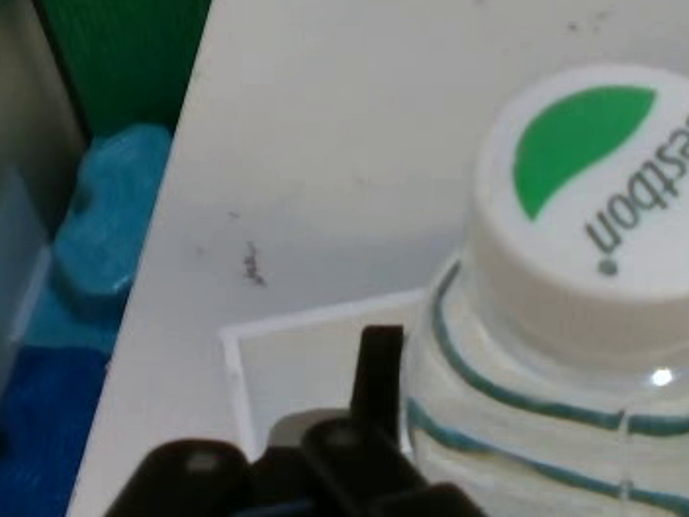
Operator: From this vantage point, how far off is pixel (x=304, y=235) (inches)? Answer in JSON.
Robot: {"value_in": 15.8}
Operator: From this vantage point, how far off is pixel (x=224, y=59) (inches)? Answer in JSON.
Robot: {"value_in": 17.7}
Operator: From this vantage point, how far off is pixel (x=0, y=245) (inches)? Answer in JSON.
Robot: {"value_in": 31.7}
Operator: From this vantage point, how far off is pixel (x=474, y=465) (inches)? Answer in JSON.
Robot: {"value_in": 6.1}
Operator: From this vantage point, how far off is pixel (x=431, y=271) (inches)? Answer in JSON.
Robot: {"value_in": 15.4}
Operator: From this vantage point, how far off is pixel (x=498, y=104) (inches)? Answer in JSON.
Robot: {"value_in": 16.8}
